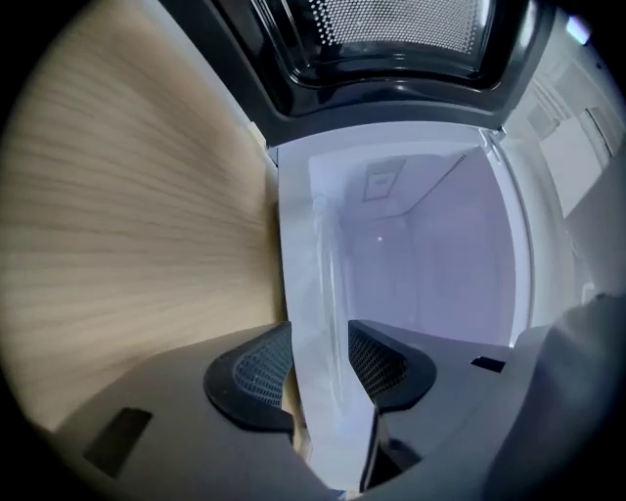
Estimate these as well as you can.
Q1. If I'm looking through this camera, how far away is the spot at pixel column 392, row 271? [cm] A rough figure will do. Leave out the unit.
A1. 32

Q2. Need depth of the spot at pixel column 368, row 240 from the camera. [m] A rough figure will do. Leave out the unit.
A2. 0.33

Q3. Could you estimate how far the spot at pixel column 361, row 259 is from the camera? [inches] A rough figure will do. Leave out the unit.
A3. 13

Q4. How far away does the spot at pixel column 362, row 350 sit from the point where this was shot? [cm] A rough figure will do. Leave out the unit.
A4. 8

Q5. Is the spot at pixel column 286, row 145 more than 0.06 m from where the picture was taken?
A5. yes

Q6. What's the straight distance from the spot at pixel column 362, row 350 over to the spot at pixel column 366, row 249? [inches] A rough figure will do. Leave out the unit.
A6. 11

